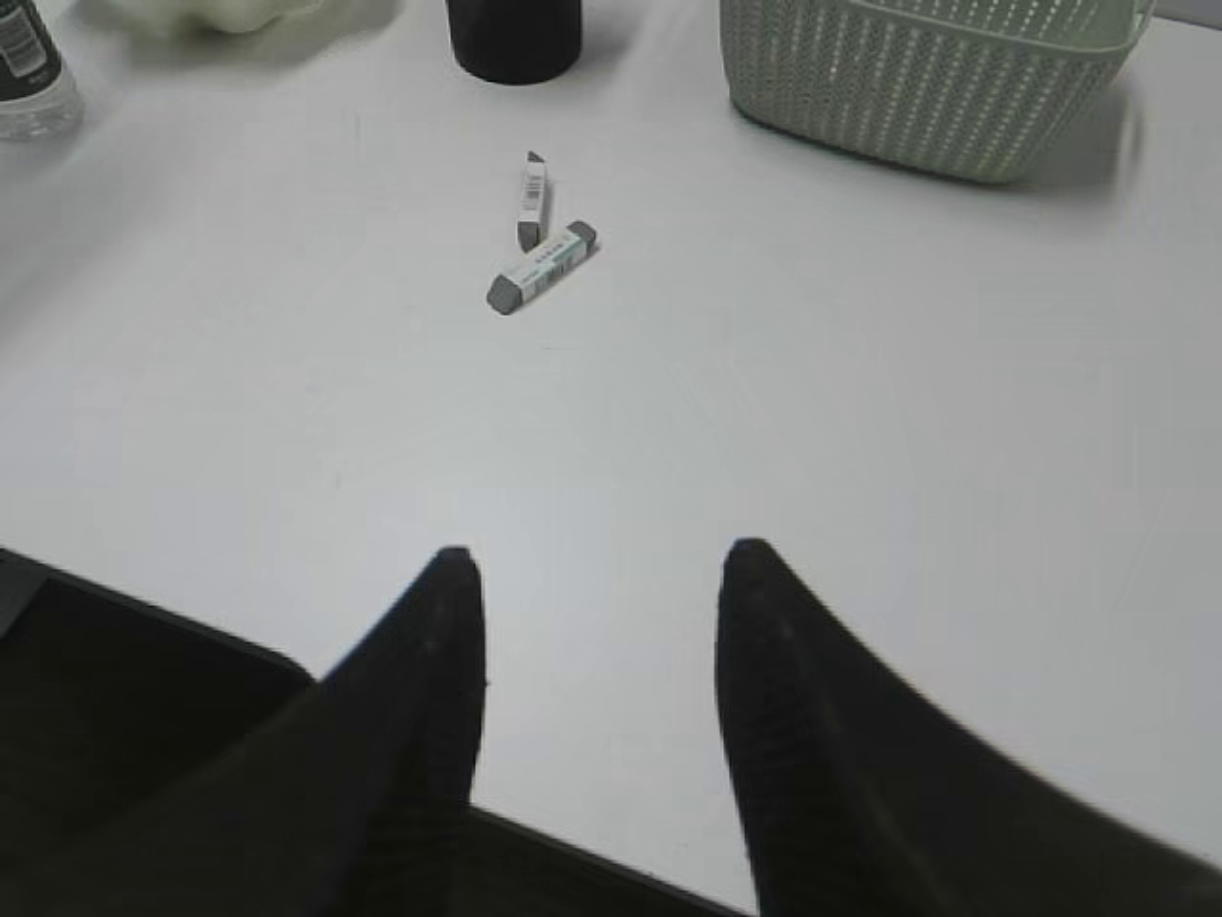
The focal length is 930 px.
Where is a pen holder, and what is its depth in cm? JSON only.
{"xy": [516, 42], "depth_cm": 51.9}
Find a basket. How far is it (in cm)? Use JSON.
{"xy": [951, 86], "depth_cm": 44.2}
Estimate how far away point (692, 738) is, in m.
0.324
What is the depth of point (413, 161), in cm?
48.9
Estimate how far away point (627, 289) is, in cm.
44.1
